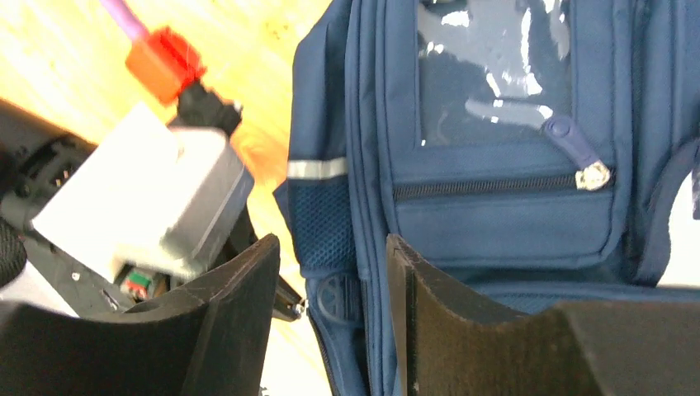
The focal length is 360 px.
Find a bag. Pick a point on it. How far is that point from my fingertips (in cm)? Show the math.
Where the fingertips would meet: pixel (332, 242), depth ≈ 14.9 cm
Bag: pixel (494, 142), depth ≈ 17.2 cm
Ahead = object depth - fingertip depth = 17.2 - 14.9 = 2.3 cm
Right of the fingertips ≈ 7.8 cm
Down from the fingertips ≈ -4.6 cm
Straight-line distance = √(ahead² + right² + down²) = √(2.3² + 7.8² + (-4.6)²) = 9.3 cm
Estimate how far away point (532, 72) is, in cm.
17.5
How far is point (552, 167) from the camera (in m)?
0.164
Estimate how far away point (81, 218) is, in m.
0.105
